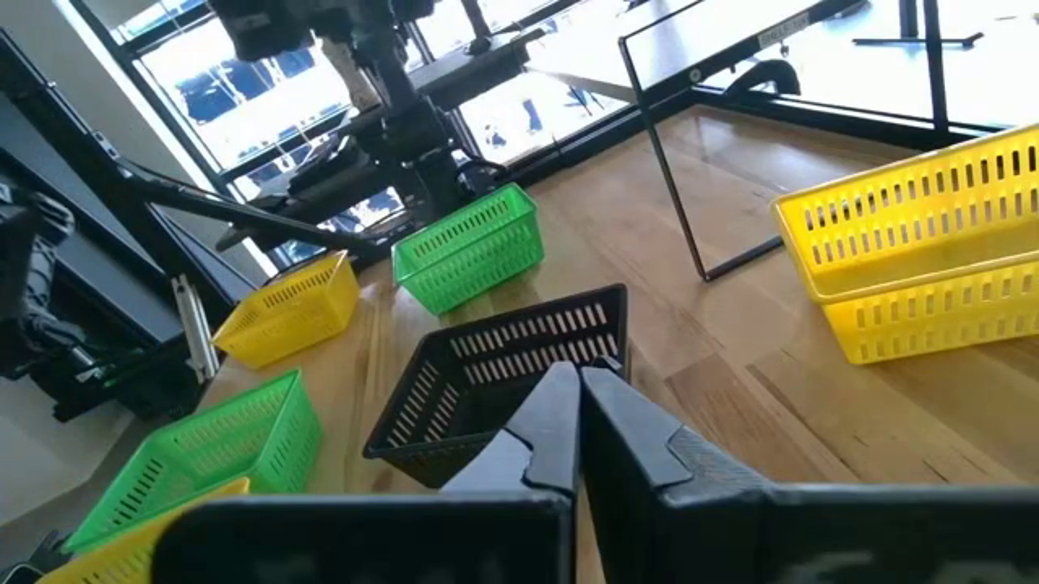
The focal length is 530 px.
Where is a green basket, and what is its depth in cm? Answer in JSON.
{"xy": [478, 245], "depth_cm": 50.5}
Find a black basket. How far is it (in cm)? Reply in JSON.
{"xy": [478, 365], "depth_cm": 38.4}
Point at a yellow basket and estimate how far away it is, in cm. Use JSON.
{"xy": [911, 236], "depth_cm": 32.0}
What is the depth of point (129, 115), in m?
2.390
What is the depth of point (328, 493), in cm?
36.5
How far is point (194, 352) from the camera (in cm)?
67.3
